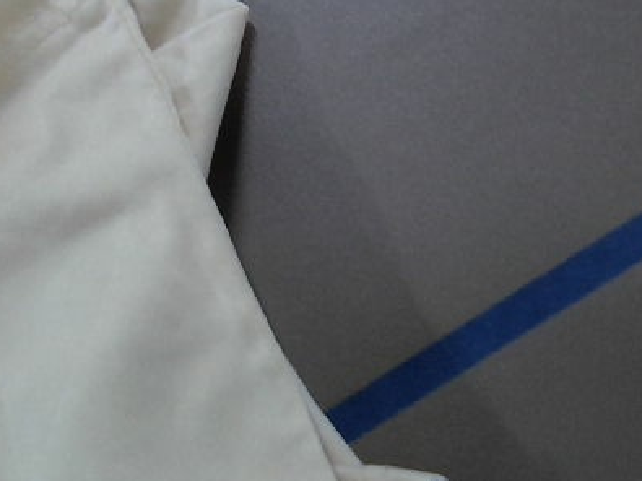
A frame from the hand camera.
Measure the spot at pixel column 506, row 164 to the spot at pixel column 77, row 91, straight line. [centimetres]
11.9 cm
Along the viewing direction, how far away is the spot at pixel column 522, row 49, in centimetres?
20.1 cm
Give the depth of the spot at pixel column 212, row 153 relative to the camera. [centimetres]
19.5 cm
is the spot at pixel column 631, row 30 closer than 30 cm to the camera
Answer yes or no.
yes
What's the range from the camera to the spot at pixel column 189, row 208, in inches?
7.3 in
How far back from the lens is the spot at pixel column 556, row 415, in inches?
7.3 in
